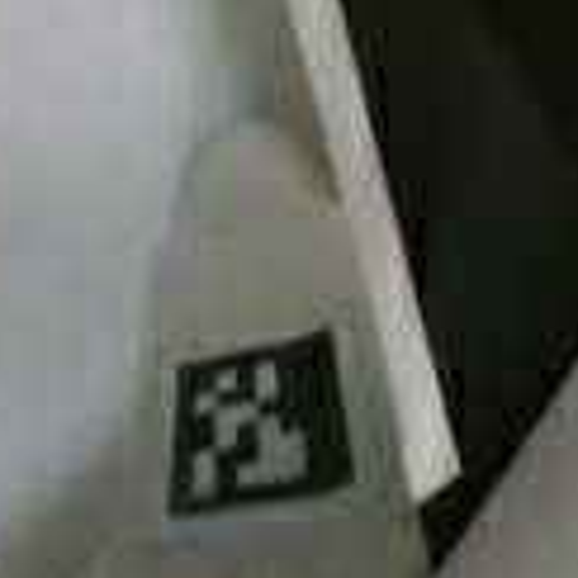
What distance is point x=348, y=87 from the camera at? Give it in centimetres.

13.5

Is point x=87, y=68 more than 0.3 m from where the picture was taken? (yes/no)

No.

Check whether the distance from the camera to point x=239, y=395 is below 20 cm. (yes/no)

Yes.

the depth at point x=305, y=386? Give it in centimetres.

9.4

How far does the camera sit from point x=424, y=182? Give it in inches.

5.7

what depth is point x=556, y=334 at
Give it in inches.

6.0

